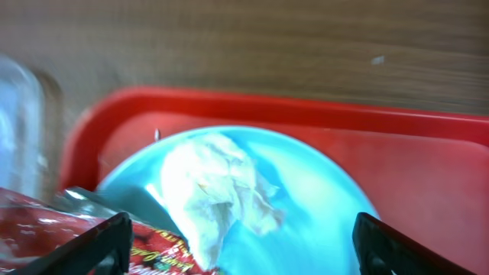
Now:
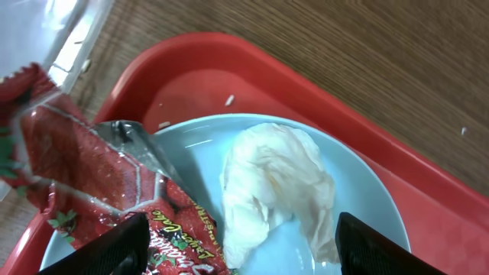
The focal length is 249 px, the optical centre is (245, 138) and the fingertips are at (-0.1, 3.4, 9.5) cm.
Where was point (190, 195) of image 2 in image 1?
[147, 223]
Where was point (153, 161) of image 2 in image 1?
[103, 210]
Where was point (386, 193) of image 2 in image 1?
[316, 154]
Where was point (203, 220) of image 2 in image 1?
[169, 239]
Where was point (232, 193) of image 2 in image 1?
[175, 207]
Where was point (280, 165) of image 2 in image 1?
[198, 170]
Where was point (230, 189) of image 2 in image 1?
[172, 205]
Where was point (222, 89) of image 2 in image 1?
[147, 128]
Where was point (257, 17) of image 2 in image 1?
[152, 61]
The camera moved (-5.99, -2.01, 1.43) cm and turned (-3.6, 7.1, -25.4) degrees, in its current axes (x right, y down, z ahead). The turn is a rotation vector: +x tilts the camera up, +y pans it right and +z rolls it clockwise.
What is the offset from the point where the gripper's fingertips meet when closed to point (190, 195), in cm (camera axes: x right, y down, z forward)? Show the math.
Same point in image 1: (147, 223)
Lens distortion: small
Corrected for the turn = (147, 223) rotated by (3.6, -7.1, 25.4) degrees = (86, 152)
Shift in x = 86 - 190 = -104 px
Pixels from centre = 86 - 245 = -159 px
Depth = (focal length * move right - pixels from centre * move ahead) / shift = (249 * (-5.99) - (-159) * 1.43) / (-104) = (-1491.51 - (-227.37)) / (-104) = -1264.14 / (-104) = 12.2 cm
Right of the camera = (x - centre x) * depth / focal length = (190 - 245) * 12.2 / 249 = -2.7 cm
Down from the camera = (y - centre y) * depth / focal length = (195 - 138) * 12.2 / 249 = 2.8 cm
From the fingertips = (right, down, depth) - fingertips = (-2.7, 2.8, 12.2) - (-0.1, 3.4, 9.5) = (-2.6, -0.6, 2.7) cm
Between the fingers? no
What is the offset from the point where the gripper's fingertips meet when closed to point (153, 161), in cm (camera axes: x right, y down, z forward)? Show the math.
Same point in image 1: (103, 210)
Lens distortion: small
Corrected for the turn = (103, 210) rotated by (3.6, -7.1, 25.4) degrees = (45, 120)
Shift in x = 45 - 153 = -108 px
Pixels from centre = 45 - 245 = -200 px
Depth = (focal length * move right - pixels from centre * move ahead) / shift = (249 * (-5.99) - (-200) * 1.43) / (-108) = (-1491.51 - (-286)) / (-108) = -1205.51 / (-108) = 11.2 cm
Right of the camera = (x - centre x) * depth / focal length = (153 - 245) * 11.2 / 249 = -4.1 cm
Down from the camera = (y - centre y) * depth / focal length = (161 - 138) * 11.2 / 249 = 1.0 cm
From the fingertips = (right, down, depth) - fingertips = (-4.1, 1.0, 11.2) - (-0.1, 3.4, 9.5) = (-4.0, -2.4, 1.7) cm
Between the fingers? no
